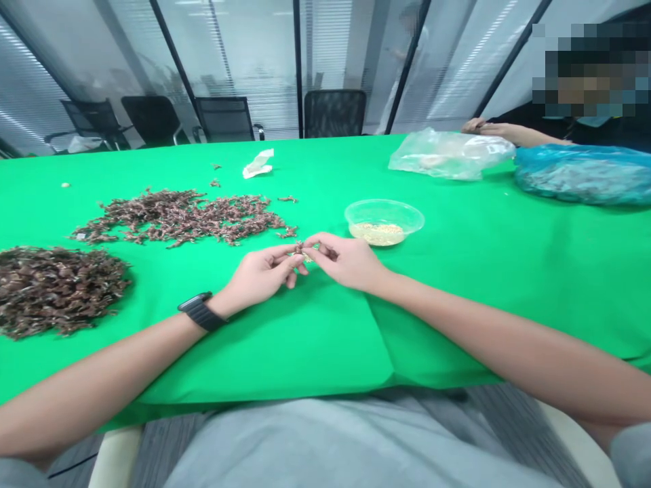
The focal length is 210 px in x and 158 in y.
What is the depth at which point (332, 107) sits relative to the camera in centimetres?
137.4

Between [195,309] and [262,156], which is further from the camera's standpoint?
[262,156]

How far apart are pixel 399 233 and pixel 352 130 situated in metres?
1.477

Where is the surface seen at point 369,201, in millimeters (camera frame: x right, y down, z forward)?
(83, -108, 423)

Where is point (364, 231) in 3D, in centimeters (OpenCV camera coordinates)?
(7.8, -3.3, 44.6)

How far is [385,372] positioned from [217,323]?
208mm

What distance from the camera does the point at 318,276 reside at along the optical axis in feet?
1.134

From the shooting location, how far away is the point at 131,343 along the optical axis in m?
0.202

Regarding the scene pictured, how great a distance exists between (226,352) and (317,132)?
1.729 m

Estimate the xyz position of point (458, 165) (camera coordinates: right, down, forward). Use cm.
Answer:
(37.2, -29.6, 65.4)

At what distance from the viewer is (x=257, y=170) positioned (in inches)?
26.83

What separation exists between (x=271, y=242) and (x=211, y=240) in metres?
0.126

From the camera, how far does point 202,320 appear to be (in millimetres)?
234

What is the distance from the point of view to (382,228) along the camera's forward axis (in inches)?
18.15

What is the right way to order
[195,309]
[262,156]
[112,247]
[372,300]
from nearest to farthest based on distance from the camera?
[195,309] < [372,300] < [112,247] < [262,156]

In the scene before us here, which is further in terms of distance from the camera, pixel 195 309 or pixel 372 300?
pixel 372 300

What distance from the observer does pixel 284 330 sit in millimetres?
274

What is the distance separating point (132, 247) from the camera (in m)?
0.385

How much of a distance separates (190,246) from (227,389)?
31.5 cm

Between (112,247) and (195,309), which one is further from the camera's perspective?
(112,247)

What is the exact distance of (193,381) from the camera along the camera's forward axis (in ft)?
0.733

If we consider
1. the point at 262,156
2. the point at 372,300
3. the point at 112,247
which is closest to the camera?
the point at 372,300

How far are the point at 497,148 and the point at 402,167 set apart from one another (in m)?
0.221
